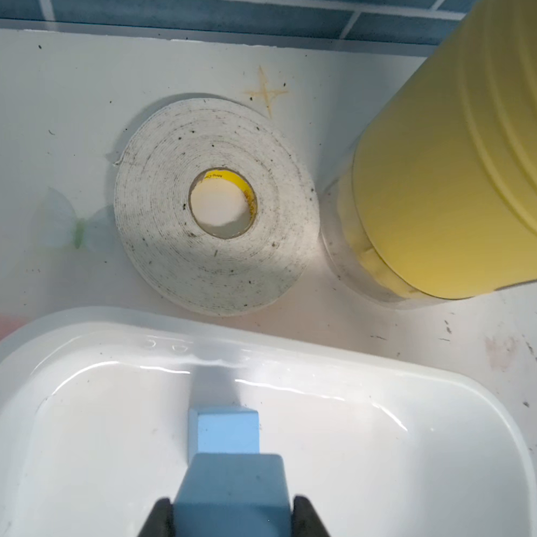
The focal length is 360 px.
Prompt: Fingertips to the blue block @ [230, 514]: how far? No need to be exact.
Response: 14mm away.

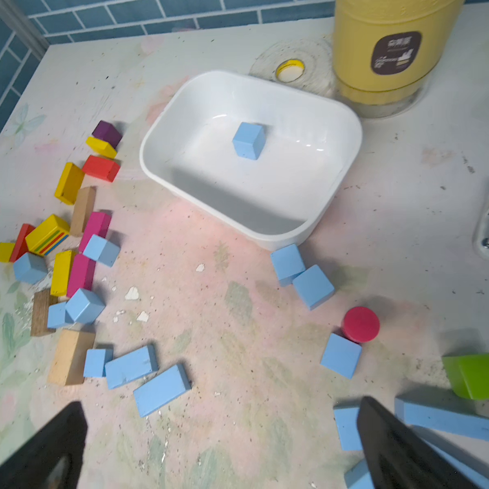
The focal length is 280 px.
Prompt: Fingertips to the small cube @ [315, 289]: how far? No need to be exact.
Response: 205mm away.

